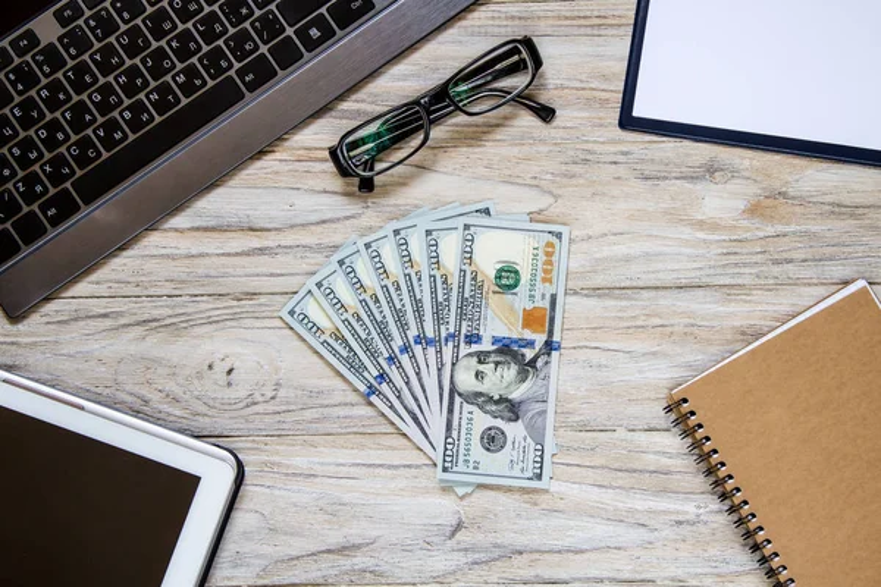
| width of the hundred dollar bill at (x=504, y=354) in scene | 6.3 centimeters |
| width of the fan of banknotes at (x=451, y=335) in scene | 18.2 centimeters |
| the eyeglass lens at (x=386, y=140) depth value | 79.0 centimeters |
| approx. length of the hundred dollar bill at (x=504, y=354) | 15.5 centimeters |
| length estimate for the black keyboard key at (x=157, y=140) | 11.2 centimeters |
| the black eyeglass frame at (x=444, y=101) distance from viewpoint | 79.2 centimeters |
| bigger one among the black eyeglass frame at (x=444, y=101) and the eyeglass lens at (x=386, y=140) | the black eyeglass frame |
